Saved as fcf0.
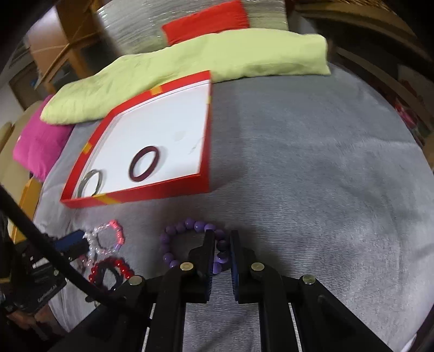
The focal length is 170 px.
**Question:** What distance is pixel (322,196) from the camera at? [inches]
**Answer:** 5.3in

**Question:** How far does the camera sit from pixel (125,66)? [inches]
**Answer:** 13.2in

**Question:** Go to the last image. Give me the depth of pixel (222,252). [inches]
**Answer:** 4.7in

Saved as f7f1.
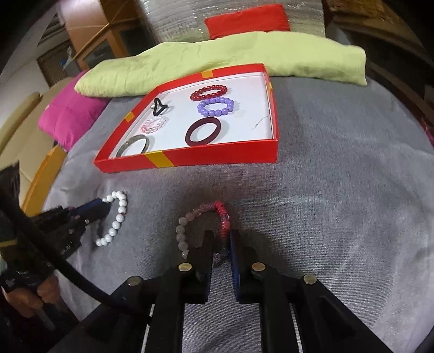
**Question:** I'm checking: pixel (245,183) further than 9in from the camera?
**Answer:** no

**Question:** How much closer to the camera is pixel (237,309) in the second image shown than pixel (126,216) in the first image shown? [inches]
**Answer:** 2.8in

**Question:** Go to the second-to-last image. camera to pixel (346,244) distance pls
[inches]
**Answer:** 4.1in

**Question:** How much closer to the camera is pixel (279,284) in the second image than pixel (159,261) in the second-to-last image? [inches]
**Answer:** 2.7in

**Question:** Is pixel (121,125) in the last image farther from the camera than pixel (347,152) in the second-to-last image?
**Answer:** yes

